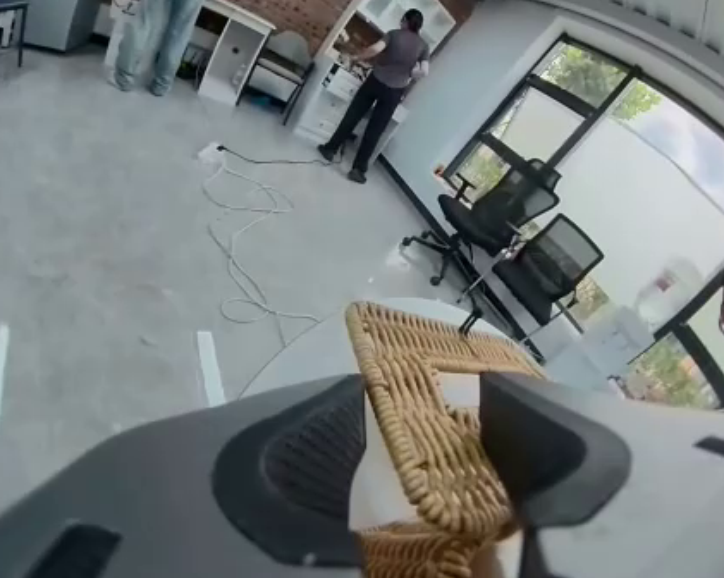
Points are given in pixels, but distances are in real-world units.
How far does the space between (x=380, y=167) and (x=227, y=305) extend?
2.617 metres

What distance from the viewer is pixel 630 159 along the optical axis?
127.3cm

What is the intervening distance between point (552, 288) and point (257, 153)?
2.248m

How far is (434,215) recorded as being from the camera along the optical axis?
2499 millimetres

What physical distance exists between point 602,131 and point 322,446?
9.389 ft

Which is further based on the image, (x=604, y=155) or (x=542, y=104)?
(x=542, y=104)

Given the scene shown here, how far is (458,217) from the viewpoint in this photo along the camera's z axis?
5.085ft

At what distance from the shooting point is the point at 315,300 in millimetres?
1140

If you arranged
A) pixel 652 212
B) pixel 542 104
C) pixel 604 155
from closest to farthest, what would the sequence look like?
pixel 652 212 → pixel 604 155 → pixel 542 104

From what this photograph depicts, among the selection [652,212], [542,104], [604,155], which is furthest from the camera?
[542,104]

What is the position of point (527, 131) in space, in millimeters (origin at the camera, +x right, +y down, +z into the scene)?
(1621, -1570, 1950)

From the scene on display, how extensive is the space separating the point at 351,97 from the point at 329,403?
96.44 inches

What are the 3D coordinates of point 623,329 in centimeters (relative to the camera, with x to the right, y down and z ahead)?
(155.4, 32.5, 110.7)

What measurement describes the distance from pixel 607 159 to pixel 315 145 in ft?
8.908

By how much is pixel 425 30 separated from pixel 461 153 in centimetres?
145.4

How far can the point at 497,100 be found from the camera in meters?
1.993

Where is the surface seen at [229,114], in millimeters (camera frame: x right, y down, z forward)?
(-1106, -1303, 1719)

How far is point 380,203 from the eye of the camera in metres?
2.183

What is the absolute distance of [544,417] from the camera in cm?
6.3

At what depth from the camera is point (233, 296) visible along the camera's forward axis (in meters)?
0.933

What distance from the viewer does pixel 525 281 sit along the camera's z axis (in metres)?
1.516

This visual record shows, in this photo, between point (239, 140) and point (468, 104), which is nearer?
point (239, 140)

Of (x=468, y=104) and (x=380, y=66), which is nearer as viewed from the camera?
(x=380, y=66)
